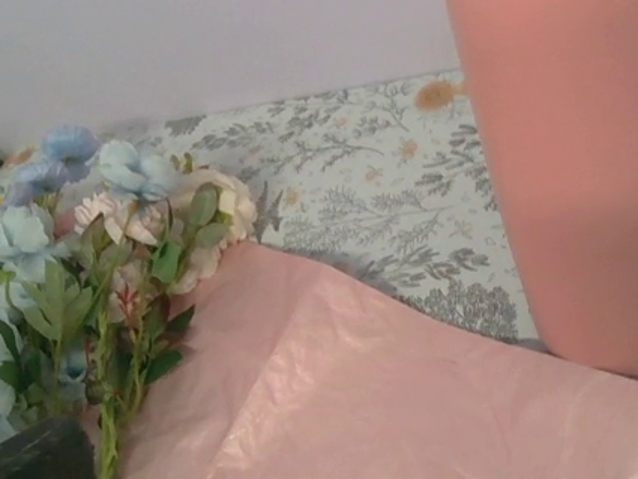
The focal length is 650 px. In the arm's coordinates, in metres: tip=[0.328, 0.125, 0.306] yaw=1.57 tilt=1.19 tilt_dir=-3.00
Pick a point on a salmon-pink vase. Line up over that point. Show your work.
Salmon-pink vase: pixel (595, 33)
Where the gripper would land: below the image
Error right in the image ≈ 0.049 m
Error up in the image ≈ 0.135 m
Image right, in the arm's axes = (cos(yaw), sin(yaw)) = (cos(1.57), sin(1.57)) = (0.001, 1.000)
Image up, in the arm's axes = (-sin(yaw), cos(yaw)) = (-1.000, 0.001)
Move = error right × image right + error up × image up = 0.049 × (0.001, 1.000) + 0.135 × (-1.000, 0.001) = (-0.135, 0.049) m
Target = tip + move = (0.328, 0.125) + (-0.135, 0.049) = (0.193, 0.174) m
Distance to move = √((-0.135)² + 0.049²) = 0.144 m
Already lined up (within 0.02 m)? 0.144 ≥ 0.02, so no
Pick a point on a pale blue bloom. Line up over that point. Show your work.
Pale blue bloom: pixel (140, 173)
Where the gripper would land: below the image
Error right in the image ≈ -0.272 m
Error up in the image ≈ 0.307 m
Image right, in the arm's axes = (cos(yaw), sin(yaw)) = (cos(1.57), sin(1.57)) = (0.001, 1.000)
Image up, in the arm's axes = (-sin(yaw), cos(yaw)) = (-1.000, 0.001)
Move = error right × image right + error up × image up = -0.272 × (0.001, 1.000) + 0.307 × (-1.000, 0.001) = (-0.307, -0.272) m
Target = tip + move = (0.328, 0.125) + (-0.307, -0.272) = (0.021, -0.147) m
Distance to move = √((-0.307)² + (-0.272)²) = 0.410 m
Already lined up (within 0.02 m)? 0.410 ≥ 0.02, so no
